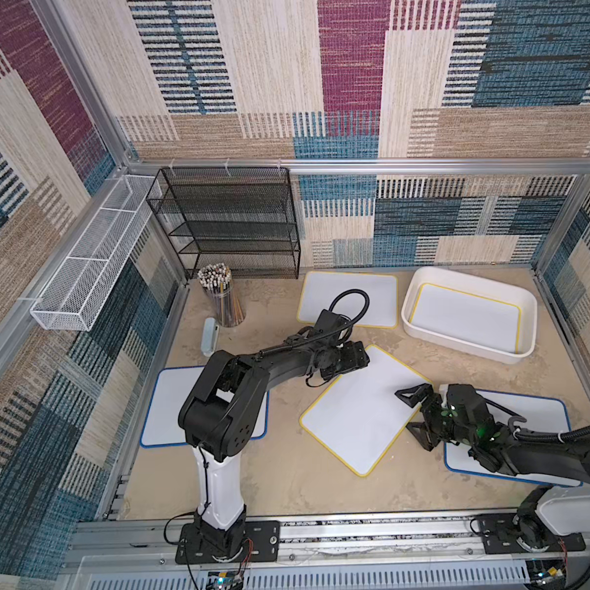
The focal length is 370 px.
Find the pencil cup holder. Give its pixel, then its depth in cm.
(215, 279), 95.9 cm
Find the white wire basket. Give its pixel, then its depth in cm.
(72, 299), 71.5 cm
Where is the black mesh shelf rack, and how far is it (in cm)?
(241, 218), 111.5 cm
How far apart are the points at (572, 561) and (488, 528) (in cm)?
16.2
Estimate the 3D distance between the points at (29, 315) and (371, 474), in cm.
72.1
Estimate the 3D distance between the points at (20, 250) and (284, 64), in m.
0.62
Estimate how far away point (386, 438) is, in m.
0.88
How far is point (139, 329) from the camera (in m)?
1.02
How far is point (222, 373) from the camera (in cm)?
53.8
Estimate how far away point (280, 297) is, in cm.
116.4
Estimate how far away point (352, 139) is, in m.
0.93
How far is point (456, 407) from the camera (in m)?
0.70
